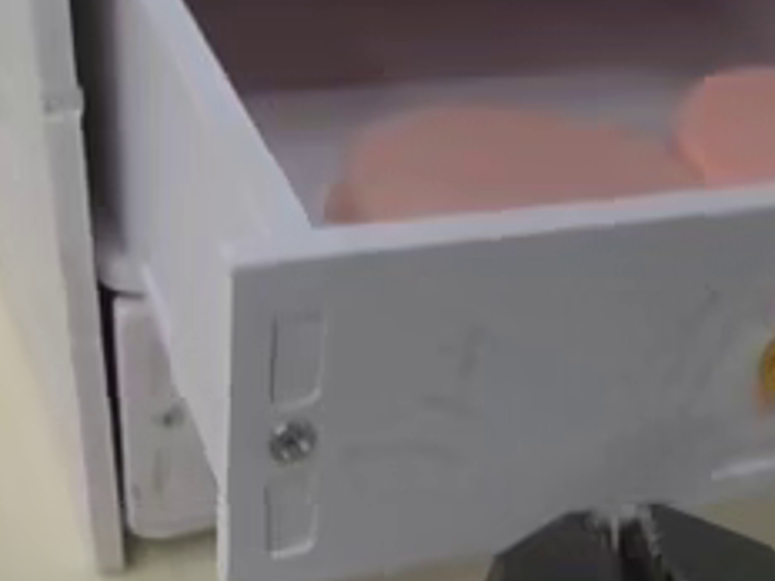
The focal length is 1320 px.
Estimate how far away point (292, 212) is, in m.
0.13
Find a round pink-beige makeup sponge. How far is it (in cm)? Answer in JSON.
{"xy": [442, 158], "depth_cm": 17.5}
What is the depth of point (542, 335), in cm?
13.6
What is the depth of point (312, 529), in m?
0.14
